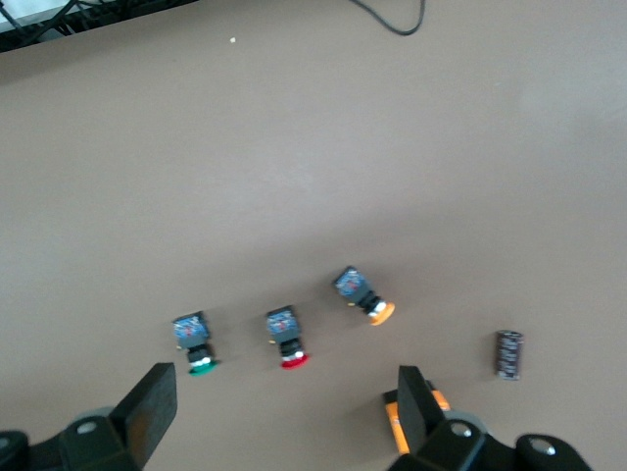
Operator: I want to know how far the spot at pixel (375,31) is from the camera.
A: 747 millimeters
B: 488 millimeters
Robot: B
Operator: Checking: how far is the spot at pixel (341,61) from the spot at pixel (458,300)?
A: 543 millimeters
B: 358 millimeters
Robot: B
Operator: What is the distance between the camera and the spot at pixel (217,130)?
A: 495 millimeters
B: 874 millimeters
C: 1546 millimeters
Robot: A
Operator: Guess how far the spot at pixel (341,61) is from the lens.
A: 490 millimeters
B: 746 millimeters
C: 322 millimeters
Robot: A
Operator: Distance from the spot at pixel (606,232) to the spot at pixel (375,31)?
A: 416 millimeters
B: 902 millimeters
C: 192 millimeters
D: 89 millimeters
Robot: A
